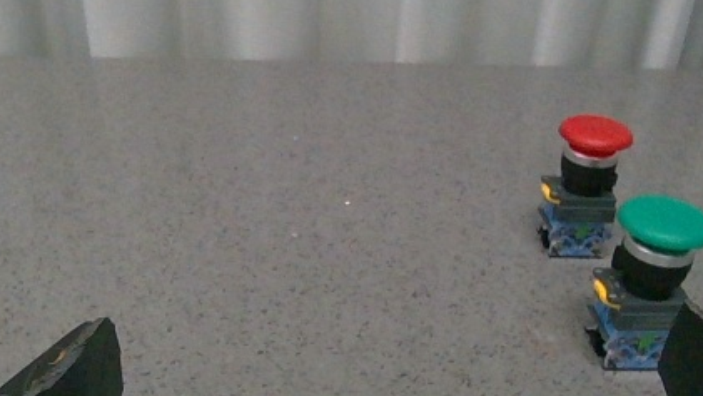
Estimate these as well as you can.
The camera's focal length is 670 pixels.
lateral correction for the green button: right
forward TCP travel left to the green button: 15.7 cm
